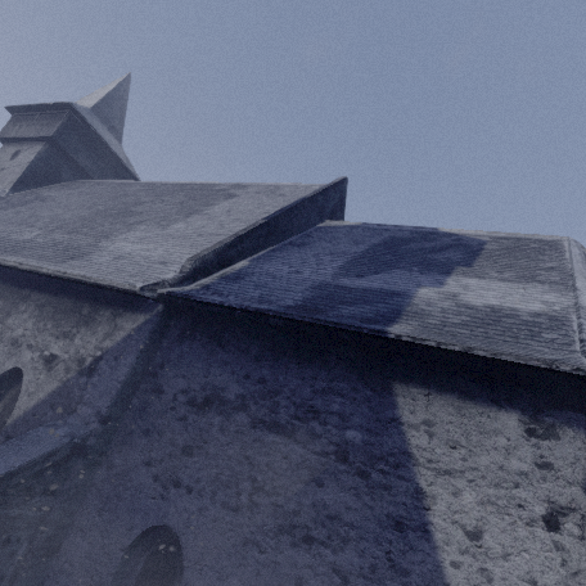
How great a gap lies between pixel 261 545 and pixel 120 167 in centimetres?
1938

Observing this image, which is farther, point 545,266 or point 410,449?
point 545,266

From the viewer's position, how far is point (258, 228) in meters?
8.93

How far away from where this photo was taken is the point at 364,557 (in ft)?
13.9

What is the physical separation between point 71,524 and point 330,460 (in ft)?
13.0

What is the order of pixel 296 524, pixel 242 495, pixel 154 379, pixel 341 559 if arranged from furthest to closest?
pixel 154 379, pixel 242 495, pixel 296 524, pixel 341 559

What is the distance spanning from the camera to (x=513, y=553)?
3.80m

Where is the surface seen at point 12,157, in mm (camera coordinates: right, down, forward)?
(-11625, -5545, 17911)

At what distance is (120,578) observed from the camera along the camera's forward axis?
17.3 ft

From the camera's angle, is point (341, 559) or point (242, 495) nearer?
point (341, 559)

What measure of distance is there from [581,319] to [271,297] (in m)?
4.30

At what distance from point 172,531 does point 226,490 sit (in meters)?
1.03

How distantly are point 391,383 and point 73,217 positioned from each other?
10.5m

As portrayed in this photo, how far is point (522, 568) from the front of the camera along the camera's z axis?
371 centimetres

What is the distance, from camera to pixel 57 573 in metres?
5.49

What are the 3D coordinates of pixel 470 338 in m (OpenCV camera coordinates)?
(2.16, 0.57, 4.89)

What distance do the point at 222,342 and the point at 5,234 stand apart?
26.1ft

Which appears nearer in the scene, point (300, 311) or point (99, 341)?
point (300, 311)

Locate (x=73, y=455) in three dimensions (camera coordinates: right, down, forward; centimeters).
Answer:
(-310, 232, 578)

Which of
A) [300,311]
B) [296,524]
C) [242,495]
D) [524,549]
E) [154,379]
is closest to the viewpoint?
[524,549]

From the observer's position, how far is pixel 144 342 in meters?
6.56

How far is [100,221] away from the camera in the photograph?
36.8 feet

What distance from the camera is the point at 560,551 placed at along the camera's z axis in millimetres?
3674
